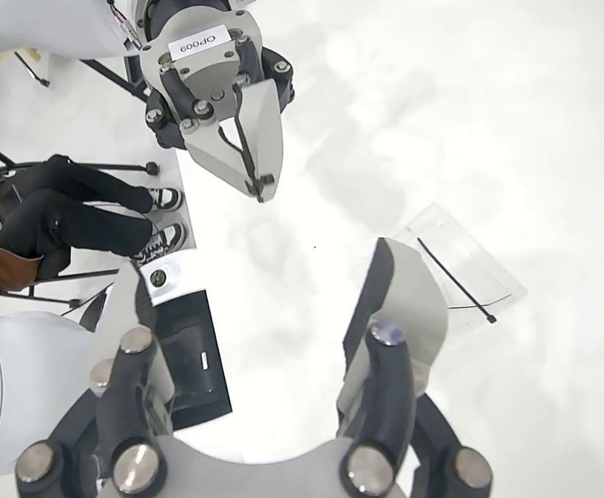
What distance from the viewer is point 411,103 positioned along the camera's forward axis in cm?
31.8

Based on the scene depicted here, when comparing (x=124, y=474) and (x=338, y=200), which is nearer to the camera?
(x=124, y=474)

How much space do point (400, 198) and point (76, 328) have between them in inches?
21.21

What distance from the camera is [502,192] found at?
0.277 m

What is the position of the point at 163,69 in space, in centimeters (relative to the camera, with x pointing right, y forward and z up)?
(-7.7, 16.2, 9.9)

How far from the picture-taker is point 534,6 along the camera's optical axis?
281 mm

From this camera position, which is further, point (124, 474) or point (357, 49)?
point (357, 49)

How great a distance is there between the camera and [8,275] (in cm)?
84.1

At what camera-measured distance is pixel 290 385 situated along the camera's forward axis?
333mm

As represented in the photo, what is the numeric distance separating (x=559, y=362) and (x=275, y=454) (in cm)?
27.0

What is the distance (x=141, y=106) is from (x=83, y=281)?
83.9 centimetres

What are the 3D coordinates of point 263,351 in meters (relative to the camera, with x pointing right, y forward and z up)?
(-0.044, 0.351, -0.118)

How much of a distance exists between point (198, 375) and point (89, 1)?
702 millimetres

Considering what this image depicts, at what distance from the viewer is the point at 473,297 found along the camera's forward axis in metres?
0.276

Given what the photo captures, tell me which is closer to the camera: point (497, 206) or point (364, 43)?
point (497, 206)

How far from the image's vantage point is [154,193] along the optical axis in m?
1.074

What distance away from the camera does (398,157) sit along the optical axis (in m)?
0.317

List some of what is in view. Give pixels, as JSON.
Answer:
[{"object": "clear sheet", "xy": [485, 262]}, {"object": "black zip tie", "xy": [266, 179]}, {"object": "spare tie", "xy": [455, 284]}]
